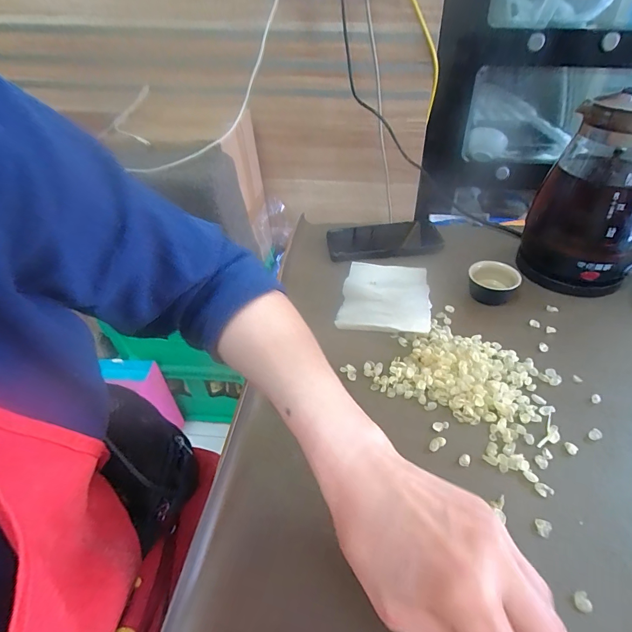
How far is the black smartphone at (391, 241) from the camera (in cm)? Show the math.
Edge pixels: (327, 247), (441, 235)
Real span parallel to the image plane: about 17.0 cm
Span in the image = sqrt((441 - 327)^2 + (247 - 235)^2) = 115 px
Focal length: about 370 px
Depth = focal length * real span / span in the image = 370 * 17.0 / 115 = 54.7 cm
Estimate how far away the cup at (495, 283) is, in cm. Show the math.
Edge pixels: (468, 282), (522, 282)
Real span parallel to the image plane: about 6.6 cm
Span in the image = 522 - 468 = 54 px
Depth = focal length * real span / span in the image = 370 * 6.6 / 54 = 45.2 cm
